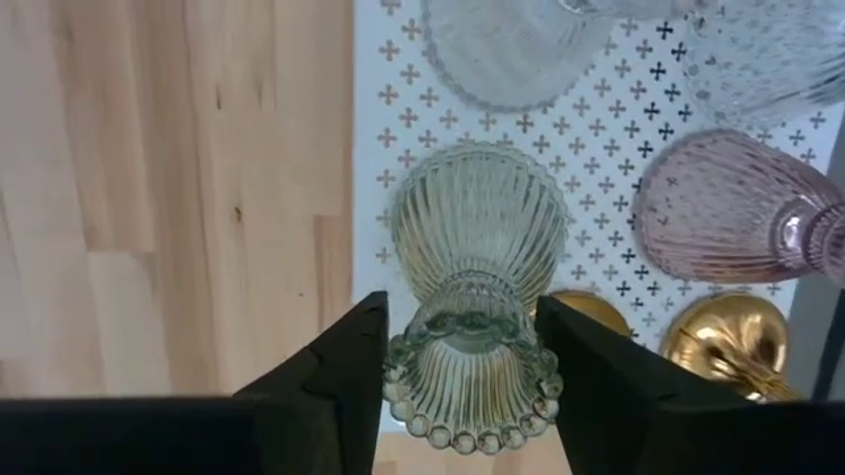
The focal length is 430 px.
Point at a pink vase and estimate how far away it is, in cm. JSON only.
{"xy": [741, 210], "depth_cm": 16.3}
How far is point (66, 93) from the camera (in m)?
0.270
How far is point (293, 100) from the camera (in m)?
0.290
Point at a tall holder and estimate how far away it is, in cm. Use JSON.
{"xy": [726, 338], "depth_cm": 20.4}
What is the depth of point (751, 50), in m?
0.180
